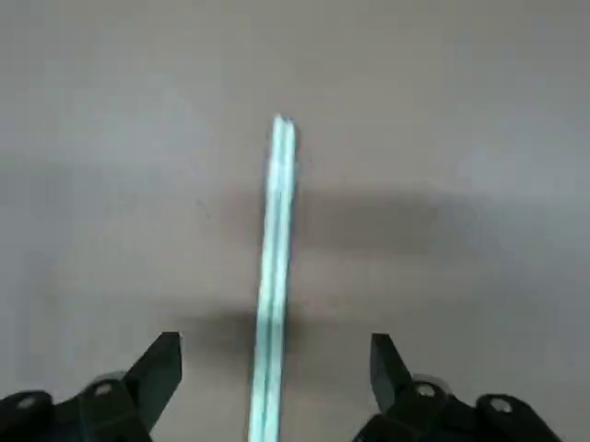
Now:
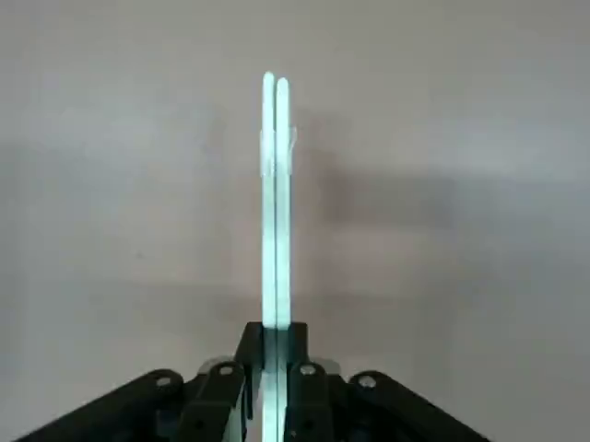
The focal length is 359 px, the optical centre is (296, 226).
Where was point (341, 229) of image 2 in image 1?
[431, 179]
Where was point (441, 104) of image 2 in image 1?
[548, 40]
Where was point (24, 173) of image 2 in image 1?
[72, 103]
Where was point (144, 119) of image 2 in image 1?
[215, 45]
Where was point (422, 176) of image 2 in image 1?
[523, 121]
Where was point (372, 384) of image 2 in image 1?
on the gripper
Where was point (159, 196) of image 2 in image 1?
[226, 134]
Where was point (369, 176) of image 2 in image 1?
[464, 119]
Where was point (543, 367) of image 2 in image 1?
out of view
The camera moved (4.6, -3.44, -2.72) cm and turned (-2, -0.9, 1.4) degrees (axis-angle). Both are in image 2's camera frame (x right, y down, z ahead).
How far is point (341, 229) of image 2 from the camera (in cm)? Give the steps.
Match in image 1: (431, 179)
Lens distortion: small
Without the rotation = (431, 179) rotated by (2, 0.9, -1.4) degrees = (437, 162)
Disparity in x = 437 − 341 = 96 px
Pixels from centre = 437 − 296 = 141 px
Depth = (focal length × move right − pixels from centre × move ahead) ÷ disparity = (359 × 4.6 − 141 × (-2.72)) ÷ 96 = (1651.4 − (-383.52)) ÷ 96 = 2034.92 ÷ 96 = 21.2 cm
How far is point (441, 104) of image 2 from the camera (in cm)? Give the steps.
Match in image 1: (548, 40)
Lens distortion: small
Without the rotation = (548, 40) rotated by (2, 0.9, -1.4) degrees = (557, 15)
Disparity in x = 557 − 441 = 116 px
Pixels from centre = 557 − 296 = 261 px
Depth = (focal length × move right − pixels from centre × move ahead) ÷ disparity = (359 × 4.6 − 261 × (-2.72)) ÷ 116 = (1651.4 − (-709.92)) ÷ 116 = 2361.32 ÷ 116 = 20.4 cm
